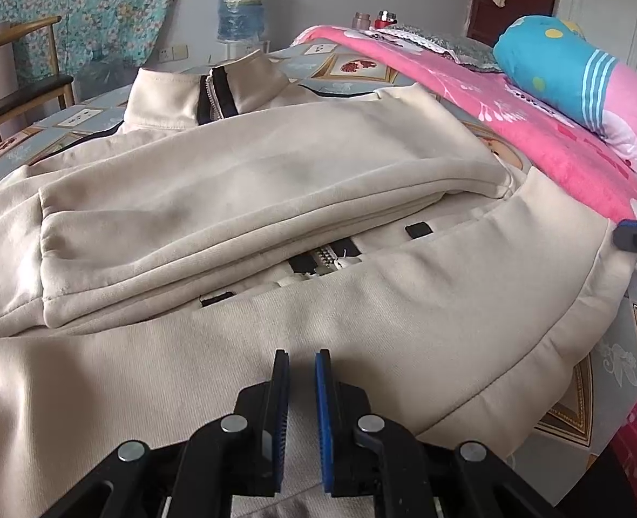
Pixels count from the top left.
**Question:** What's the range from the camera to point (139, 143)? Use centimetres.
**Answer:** 25.7 centimetres or so.

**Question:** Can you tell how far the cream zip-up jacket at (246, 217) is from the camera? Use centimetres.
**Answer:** 16.4 centimetres, roughly.

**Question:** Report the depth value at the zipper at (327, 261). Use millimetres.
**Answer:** 174 millimetres.

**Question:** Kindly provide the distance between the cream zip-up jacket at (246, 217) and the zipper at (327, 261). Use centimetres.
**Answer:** I get 4.7 centimetres.

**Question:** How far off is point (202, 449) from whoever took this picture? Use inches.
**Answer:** It's 2.4 inches away.

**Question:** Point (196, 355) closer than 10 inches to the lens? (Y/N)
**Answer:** Y.

